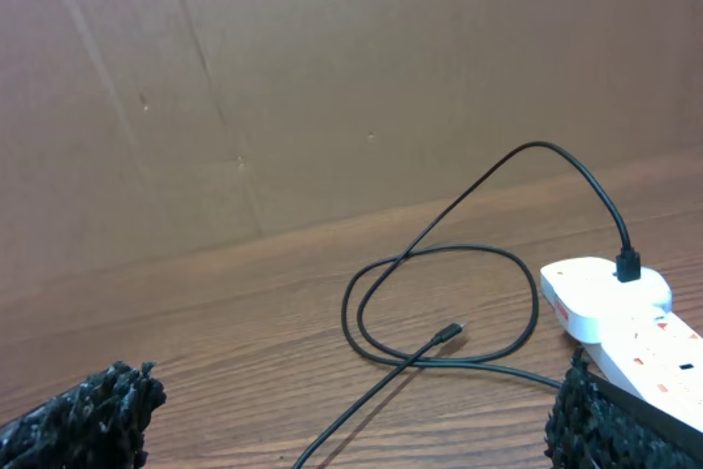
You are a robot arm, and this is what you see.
1. does the connector at column 629, row 255 fall within 0.1 metres of gripper tips
Return JSON.
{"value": false}
